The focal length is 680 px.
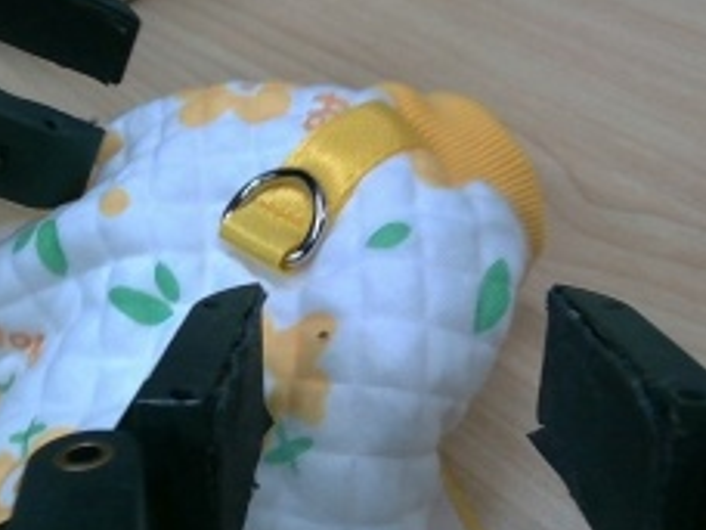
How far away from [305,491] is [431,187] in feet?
0.193

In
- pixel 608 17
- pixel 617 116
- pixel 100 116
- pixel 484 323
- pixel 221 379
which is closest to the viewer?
pixel 221 379

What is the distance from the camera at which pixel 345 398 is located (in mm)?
109

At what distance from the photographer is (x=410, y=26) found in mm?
265

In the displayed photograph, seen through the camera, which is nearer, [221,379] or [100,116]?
[221,379]

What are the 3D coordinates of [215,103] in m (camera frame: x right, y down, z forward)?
(-0.031, -0.036, 0.152)

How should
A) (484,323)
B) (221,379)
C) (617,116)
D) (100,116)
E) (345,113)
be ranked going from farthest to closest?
(100,116), (617,116), (345,113), (484,323), (221,379)

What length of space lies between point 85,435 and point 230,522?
1.9cm

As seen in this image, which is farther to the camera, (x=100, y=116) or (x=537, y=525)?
(x=100, y=116)

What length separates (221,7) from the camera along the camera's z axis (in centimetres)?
30.0

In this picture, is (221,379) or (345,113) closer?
(221,379)

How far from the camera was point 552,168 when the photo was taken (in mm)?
206

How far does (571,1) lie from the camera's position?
10.07 inches

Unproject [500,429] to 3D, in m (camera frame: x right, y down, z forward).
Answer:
(0.035, 0.039, 0.159)

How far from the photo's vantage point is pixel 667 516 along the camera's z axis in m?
0.070

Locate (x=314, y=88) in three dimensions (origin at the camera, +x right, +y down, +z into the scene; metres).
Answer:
(-0.009, -0.040, 0.153)

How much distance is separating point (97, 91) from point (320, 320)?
0.696 feet

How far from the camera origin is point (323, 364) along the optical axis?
107 millimetres

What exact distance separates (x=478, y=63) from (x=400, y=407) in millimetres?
166

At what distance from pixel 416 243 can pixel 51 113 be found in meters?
0.086

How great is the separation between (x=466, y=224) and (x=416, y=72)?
13.7 cm

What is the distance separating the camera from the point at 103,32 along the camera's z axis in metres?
0.193

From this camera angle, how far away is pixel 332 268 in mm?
119
